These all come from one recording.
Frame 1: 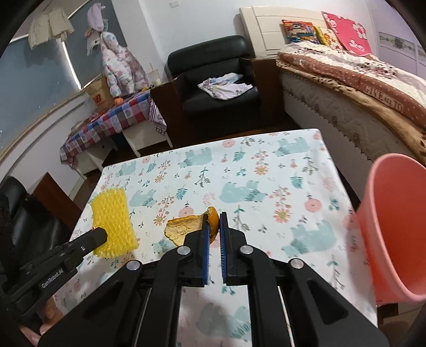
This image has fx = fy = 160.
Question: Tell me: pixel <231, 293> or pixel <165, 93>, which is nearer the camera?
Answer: pixel <231, 293>

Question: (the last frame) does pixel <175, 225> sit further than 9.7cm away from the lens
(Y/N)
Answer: Y

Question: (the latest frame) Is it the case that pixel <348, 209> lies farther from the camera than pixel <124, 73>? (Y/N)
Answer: N

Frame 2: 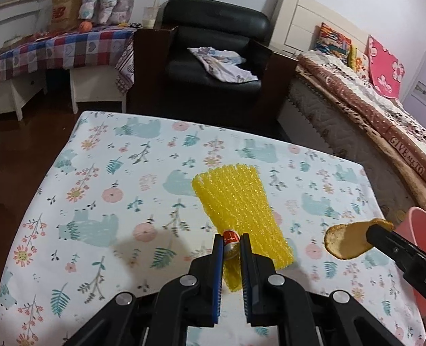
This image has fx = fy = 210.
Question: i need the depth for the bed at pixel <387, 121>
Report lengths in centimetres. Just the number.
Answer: 60.1

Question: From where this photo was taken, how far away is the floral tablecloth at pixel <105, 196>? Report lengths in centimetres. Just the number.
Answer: 20.4

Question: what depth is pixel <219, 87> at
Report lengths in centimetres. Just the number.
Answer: 106.3

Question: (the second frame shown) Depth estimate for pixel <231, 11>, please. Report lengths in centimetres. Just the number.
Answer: 123.5

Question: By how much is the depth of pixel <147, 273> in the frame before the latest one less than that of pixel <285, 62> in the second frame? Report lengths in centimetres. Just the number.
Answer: 96.4

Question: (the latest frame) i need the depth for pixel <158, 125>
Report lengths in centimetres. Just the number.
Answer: 29.7

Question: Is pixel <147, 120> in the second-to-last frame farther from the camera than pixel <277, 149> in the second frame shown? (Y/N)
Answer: Y

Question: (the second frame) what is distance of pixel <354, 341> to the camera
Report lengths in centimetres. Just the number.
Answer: 3.6

